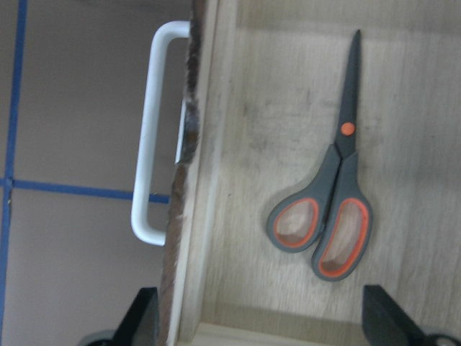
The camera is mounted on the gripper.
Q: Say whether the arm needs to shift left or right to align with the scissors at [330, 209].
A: right
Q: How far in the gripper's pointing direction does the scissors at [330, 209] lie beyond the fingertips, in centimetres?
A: 11 centimetres
